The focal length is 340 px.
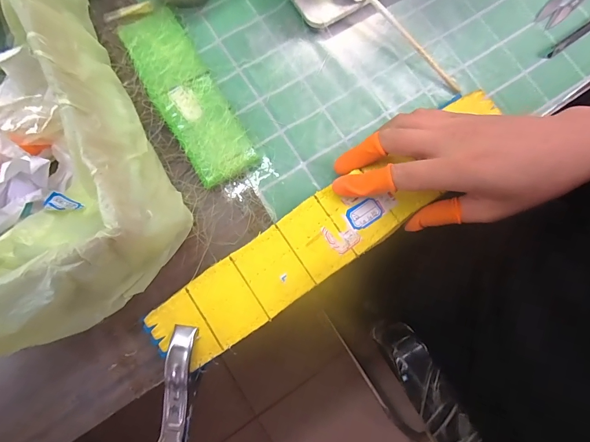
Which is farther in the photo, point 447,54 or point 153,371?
point 447,54

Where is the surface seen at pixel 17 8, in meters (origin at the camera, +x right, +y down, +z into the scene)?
(-0.183, -0.140, 0.224)

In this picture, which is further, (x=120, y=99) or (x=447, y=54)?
(x=447, y=54)

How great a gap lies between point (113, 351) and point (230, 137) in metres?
0.21

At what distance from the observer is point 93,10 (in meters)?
0.34

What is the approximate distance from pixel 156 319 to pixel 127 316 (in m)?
0.04

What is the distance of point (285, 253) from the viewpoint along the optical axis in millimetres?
277

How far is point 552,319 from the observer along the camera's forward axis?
28.3cm

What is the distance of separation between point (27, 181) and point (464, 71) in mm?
403

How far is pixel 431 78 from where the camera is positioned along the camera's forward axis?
334 mm

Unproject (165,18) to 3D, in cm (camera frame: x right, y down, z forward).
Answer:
(-12.4, -19.4, 32.6)

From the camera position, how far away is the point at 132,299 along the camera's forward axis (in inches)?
11.45

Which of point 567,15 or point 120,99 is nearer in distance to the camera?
point 120,99

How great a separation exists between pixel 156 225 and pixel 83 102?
9.9 cm

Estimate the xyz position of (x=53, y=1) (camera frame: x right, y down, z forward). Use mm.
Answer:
(-194, -176, 273)

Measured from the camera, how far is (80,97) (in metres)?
0.23

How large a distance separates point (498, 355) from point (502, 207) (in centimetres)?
13.4

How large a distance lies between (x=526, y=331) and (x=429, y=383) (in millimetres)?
98

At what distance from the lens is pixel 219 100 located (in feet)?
1.03

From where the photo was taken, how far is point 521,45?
1.121 ft

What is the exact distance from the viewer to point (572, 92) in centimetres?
33.5

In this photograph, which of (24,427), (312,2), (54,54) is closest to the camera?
(54,54)

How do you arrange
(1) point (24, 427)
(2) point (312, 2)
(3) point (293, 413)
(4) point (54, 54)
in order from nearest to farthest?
(4) point (54, 54), (1) point (24, 427), (2) point (312, 2), (3) point (293, 413)
